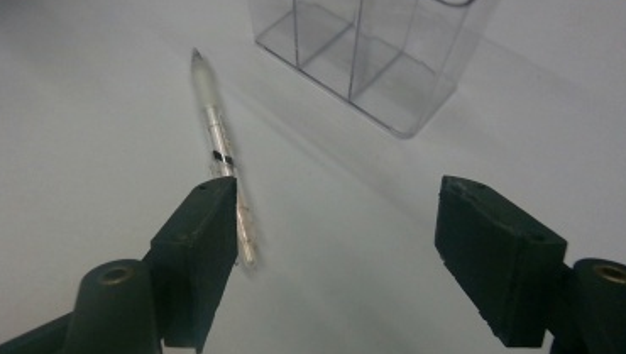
In this image, the depth of the spot at pixel x=559, y=219 is roughly 7.5in.
Taking depth into account, the organizer at x=378, y=46 and the pen at x=215, y=131 are 3.8in apart.
The z-distance from the camera to the pen at x=215, y=131 is 7.9in.
The organizer at x=378, y=46 appears at a camera distance of 6.8in.
The spot at pixel x=442, y=31 appears at a camera distance of 5.8in.
Looking through the camera, the spot at pixel x=528, y=154 is about 8.2in away.
